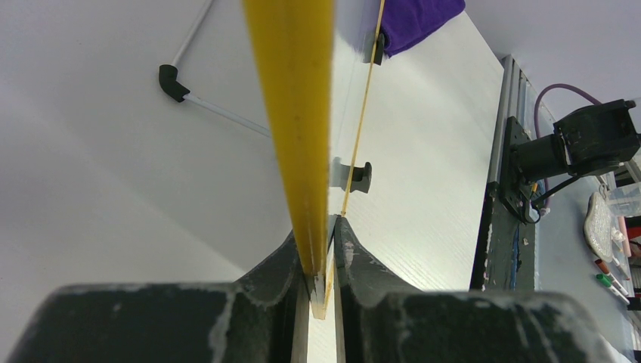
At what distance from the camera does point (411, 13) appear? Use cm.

42.7 centimeters

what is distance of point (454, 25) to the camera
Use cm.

54.0 centimeters

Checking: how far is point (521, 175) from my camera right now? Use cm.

50.0 centimeters

